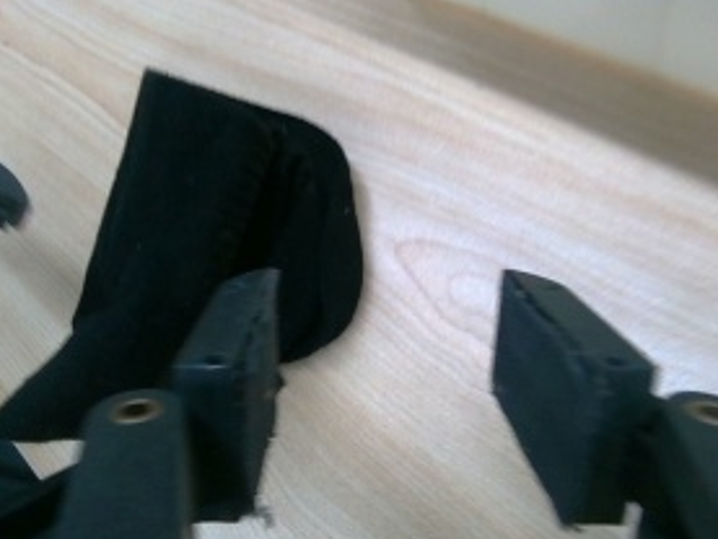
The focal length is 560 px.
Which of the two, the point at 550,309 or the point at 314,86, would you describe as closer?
the point at 550,309

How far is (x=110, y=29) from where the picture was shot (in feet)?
0.843

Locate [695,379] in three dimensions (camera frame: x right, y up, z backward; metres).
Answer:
(0.081, -0.026, -0.137)

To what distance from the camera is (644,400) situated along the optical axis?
0.069 meters

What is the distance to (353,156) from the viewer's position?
0.620ft

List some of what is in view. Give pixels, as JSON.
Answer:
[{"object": "cloth", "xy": [219, 239]}]

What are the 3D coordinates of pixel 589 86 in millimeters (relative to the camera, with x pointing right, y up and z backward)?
(69, 55, -171)

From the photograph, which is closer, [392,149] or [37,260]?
[392,149]

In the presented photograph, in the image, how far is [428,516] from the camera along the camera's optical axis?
0.470 ft

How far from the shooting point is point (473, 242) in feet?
0.544

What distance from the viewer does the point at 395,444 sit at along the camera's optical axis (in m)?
0.152

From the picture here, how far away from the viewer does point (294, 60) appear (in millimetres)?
213

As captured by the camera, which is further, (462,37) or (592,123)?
(462,37)

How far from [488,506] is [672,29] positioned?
12.9 cm

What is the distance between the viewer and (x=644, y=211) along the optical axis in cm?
15.4

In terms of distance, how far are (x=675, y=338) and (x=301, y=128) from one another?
126 mm

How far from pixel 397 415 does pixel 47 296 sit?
5.63 inches

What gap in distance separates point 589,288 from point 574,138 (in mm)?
46
